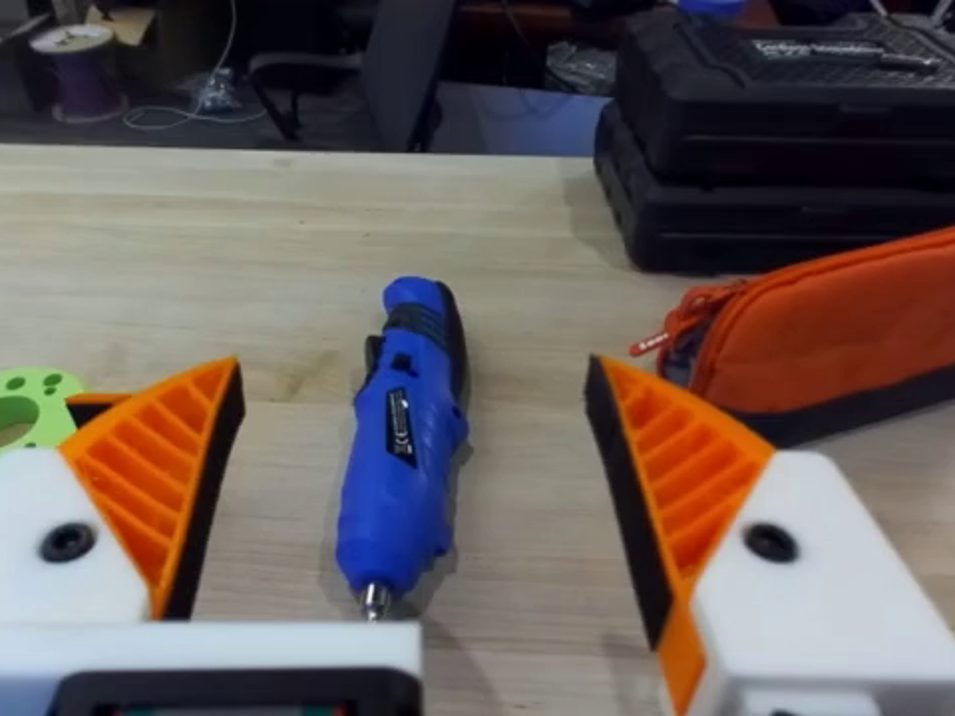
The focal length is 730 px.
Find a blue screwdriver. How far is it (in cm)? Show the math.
Position in the image: (412, 424)
Endpoints: (354, 443), (453, 457)
Span in the image = √((453 − 354)² + (457 − 443)²) = 100 px
True span ≈ 4.6 cm
Depth = focal length × true span ÷ span in the image = 730 × 4.6 ÷ 100 = 33.6 cm
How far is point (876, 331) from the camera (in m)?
0.349
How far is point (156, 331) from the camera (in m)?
0.451
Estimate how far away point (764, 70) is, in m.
0.450
